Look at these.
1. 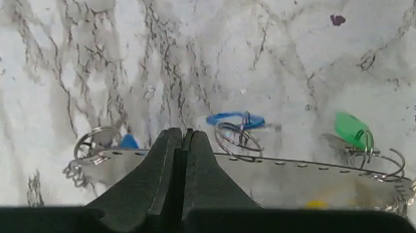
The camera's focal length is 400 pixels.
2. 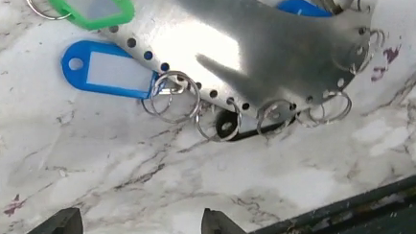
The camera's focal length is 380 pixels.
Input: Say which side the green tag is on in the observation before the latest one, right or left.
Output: right
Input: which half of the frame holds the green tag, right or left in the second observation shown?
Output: left
